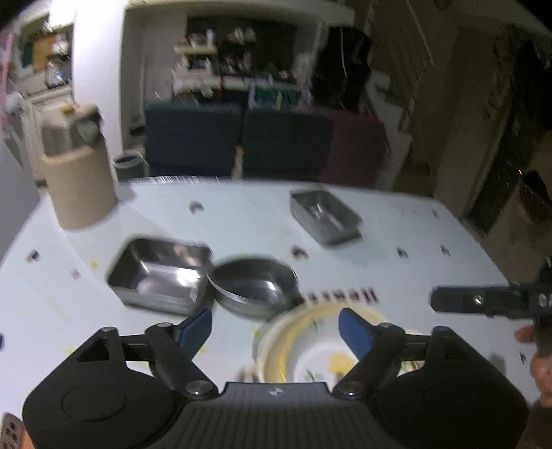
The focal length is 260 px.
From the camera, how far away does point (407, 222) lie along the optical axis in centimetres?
57.8

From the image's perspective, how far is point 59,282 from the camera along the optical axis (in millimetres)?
289

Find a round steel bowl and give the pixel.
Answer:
(255, 288)

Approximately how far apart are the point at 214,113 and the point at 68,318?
73.7cm

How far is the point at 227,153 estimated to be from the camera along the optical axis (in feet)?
2.766

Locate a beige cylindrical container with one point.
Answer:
(78,173)

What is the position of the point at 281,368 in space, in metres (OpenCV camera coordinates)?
(0.007, 0.120, 0.251)

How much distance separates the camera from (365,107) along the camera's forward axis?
5.595ft

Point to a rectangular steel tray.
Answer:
(160, 273)

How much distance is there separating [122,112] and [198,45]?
0.733 m

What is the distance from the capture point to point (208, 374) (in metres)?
0.257

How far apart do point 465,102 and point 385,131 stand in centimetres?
106.6

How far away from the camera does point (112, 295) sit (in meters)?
0.301

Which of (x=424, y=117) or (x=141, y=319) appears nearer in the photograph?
(x=141, y=319)

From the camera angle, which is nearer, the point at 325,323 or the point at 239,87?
the point at 325,323

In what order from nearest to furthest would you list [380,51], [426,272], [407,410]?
[407,410] < [426,272] < [380,51]

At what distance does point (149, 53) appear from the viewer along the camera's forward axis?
1453 millimetres

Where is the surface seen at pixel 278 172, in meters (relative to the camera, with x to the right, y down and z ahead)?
(0.013, -0.318, 0.997)

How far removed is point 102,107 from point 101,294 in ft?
5.961

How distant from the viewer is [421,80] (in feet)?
5.116

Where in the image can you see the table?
[431,242]
